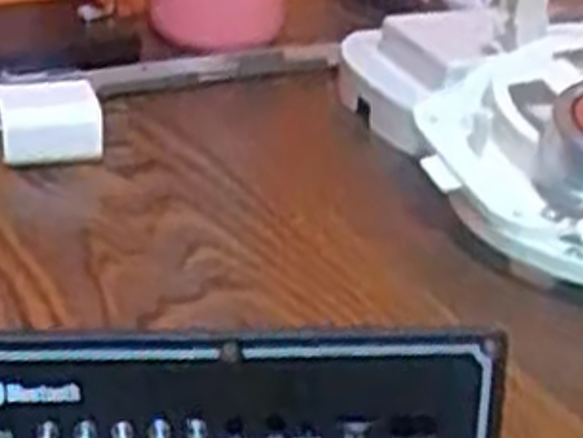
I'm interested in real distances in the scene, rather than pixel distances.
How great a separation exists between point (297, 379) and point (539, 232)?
16.7 centimetres

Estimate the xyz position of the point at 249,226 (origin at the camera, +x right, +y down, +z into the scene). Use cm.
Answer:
(-1.6, 0.3, 50.6)

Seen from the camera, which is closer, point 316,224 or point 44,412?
point 44,412

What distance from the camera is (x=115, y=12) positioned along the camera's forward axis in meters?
0.646

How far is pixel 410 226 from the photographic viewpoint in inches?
21.11

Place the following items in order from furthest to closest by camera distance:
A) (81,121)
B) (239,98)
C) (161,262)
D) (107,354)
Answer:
(239,98), (81,121), (161,262), (107,354)

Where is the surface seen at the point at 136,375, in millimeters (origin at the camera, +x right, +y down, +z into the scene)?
(-40, 41, 337)

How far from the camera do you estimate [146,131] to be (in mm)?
577

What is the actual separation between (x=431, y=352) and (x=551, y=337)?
14.2 centimetres

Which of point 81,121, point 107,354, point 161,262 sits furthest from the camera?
point 81,121

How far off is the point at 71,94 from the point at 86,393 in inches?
9.51

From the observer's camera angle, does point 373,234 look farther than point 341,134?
No

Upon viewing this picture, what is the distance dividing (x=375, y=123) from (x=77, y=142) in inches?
5.16

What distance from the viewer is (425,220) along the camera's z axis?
541 millimetres

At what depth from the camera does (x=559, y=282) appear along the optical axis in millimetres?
481

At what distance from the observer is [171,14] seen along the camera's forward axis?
0.649 m

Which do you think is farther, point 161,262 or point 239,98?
point 239,98

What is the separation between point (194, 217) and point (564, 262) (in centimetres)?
14.3

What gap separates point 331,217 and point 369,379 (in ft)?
0.625

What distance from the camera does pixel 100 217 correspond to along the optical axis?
20.41 inches

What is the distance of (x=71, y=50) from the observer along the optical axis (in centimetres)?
63.3

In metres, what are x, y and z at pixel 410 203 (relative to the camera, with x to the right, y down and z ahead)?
(0.049, -0.006, 0.549)

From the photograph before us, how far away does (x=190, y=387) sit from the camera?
0.339m
